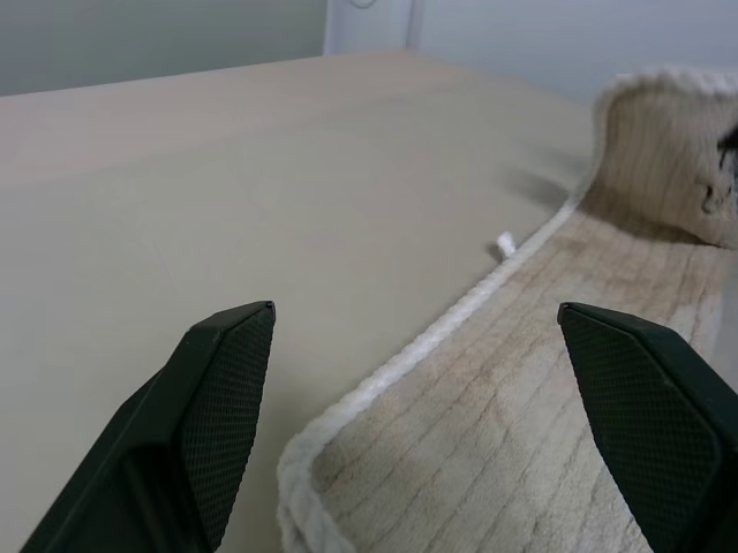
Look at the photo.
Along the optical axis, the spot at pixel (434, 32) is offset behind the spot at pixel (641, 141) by 51.2 cm.
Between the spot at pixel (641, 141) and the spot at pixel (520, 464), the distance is 23.1 cm.
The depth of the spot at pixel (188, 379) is 6.5 cm.
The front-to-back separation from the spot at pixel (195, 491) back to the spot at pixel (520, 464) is 9.0 cm.
